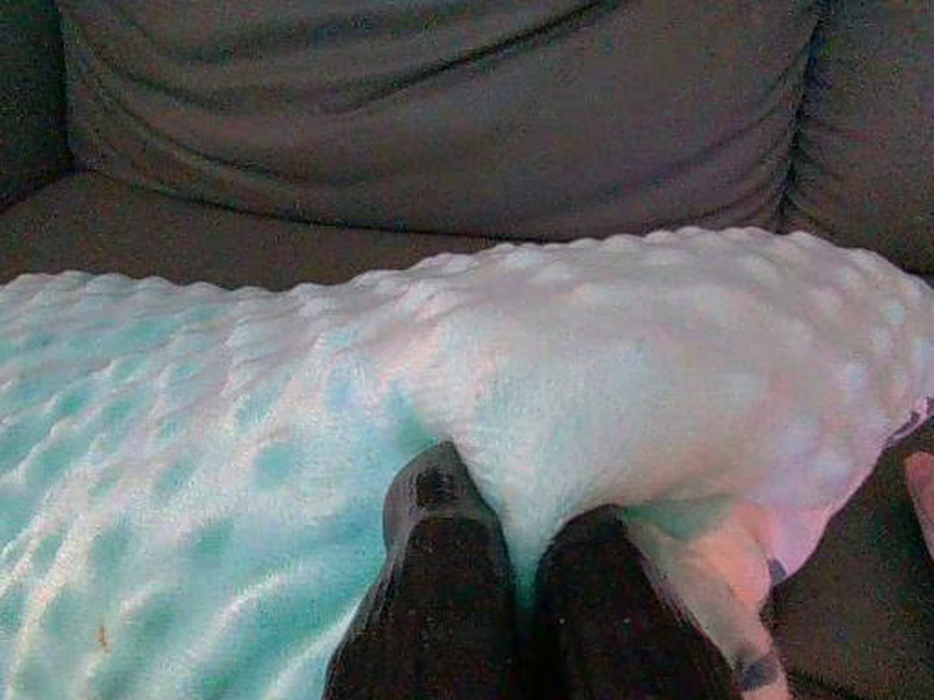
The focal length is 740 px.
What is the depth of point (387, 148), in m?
0.432
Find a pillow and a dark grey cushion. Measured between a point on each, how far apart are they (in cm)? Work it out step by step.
Pillow: pixel (123, 478), depth ≈ 13.8 cm
Dark grey cushion: pixel (467, 117), depth ≈ 41.9 cm
Gap across the image ≈ 20.2 cm
Depth gap = 41.9 − 13.8 = 28.1 cm
Straight-line distance = √(gap across the image² + depth gap²) = √(20.2² + 28.1²) = 34.6 cm
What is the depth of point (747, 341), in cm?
11.5
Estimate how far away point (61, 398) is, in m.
0.170
